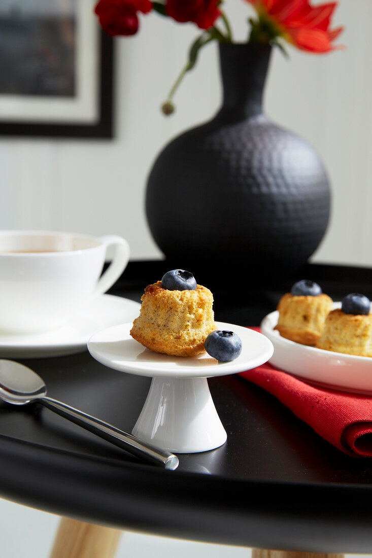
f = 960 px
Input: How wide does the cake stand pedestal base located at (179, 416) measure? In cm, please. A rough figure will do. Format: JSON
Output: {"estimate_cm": 4}
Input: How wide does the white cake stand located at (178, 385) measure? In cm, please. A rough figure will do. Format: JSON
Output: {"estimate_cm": 8}
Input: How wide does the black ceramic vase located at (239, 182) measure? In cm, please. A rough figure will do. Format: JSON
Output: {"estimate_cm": 15}
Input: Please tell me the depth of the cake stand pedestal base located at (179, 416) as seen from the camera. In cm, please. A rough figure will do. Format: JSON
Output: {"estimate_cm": 47}
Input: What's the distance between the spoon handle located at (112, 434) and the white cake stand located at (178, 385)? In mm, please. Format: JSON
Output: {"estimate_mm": 43}
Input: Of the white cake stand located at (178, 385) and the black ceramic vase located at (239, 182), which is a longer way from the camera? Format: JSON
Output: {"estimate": "black ceramic vase"}
